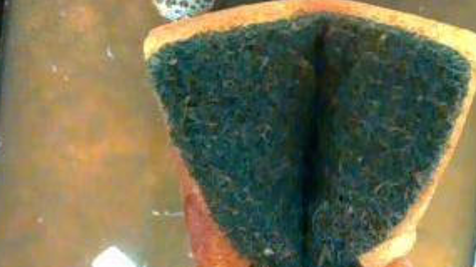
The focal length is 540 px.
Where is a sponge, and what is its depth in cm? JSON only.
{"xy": [316, 87], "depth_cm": 8.8}
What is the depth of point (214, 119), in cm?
8.4
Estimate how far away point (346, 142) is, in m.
0.086
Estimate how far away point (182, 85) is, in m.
0.084
